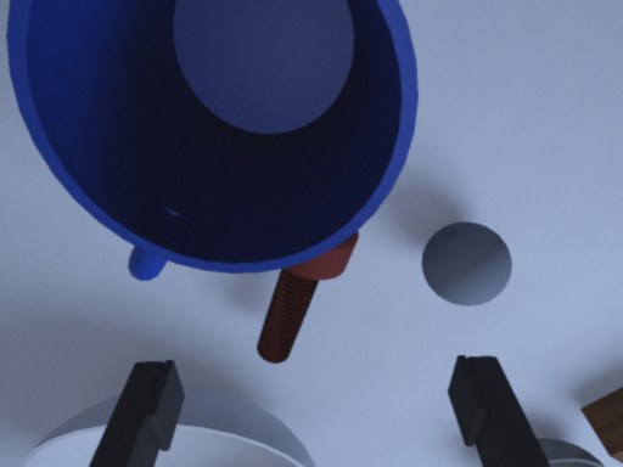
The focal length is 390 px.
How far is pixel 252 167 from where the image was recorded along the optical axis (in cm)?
13.9

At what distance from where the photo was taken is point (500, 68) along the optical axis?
0.519 feet

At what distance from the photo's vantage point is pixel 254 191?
123mm

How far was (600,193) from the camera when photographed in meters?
0.19

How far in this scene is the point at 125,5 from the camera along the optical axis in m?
0.10

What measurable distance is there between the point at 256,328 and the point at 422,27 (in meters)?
0.18

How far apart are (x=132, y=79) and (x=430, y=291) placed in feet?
0.59

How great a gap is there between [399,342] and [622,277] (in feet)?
0.42

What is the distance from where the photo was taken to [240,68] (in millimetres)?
154

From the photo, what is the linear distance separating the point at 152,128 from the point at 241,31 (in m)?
0.06

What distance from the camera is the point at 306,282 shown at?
0.18 meters

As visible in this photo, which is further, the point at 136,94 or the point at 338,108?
the point at 338,108

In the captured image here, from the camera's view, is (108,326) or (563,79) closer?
(563,79)

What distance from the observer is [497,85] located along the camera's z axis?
0.531ft

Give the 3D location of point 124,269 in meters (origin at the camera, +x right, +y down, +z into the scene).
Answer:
(-0.101, 0.020, 0.213)

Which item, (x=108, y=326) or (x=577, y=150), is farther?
(x=108, y=326)

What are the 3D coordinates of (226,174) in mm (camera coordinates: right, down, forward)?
(-28, -20, 130)

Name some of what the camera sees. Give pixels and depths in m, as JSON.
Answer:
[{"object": "bowl", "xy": [186, 443], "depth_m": 0.303}, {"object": "mug", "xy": [218, 121], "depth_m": 0.161}, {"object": "ball", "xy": [466, 264], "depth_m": 0.169}, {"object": "bolt", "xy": [298, 299], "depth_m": 0.188}]
